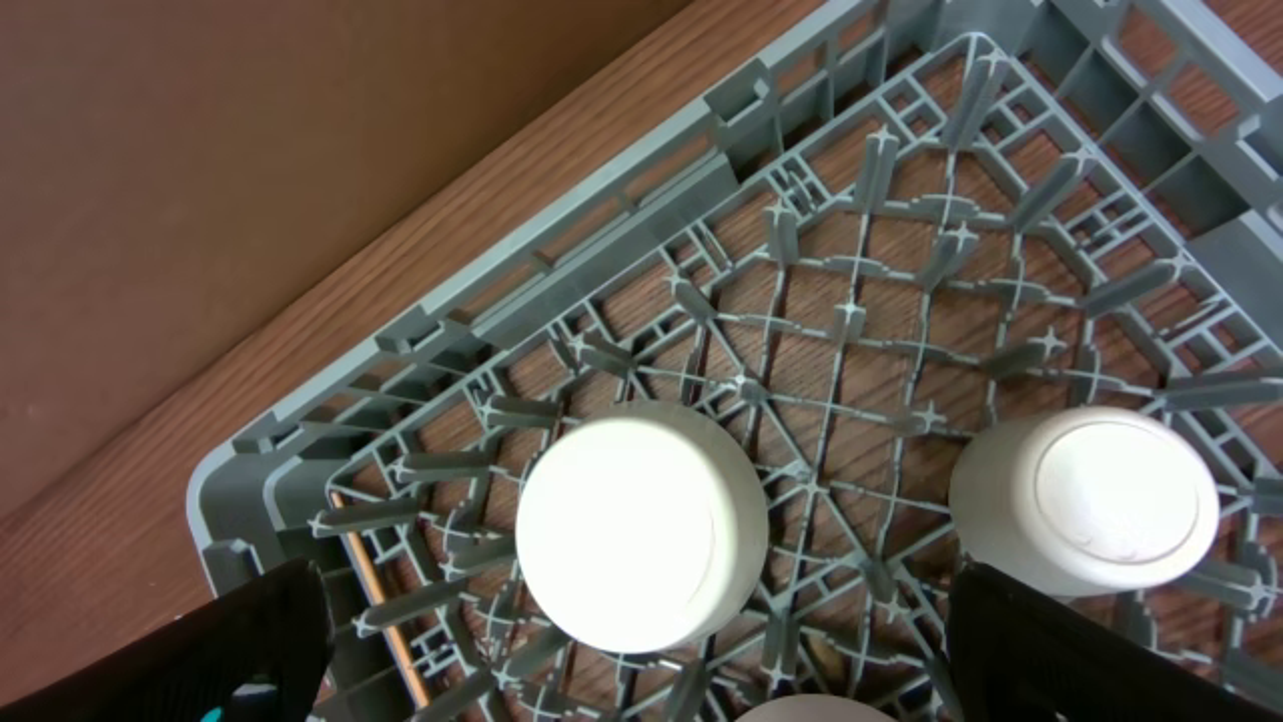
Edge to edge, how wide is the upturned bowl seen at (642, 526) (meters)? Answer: 0.113 metres.
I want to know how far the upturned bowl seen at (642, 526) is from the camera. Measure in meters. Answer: 0.271 metres.
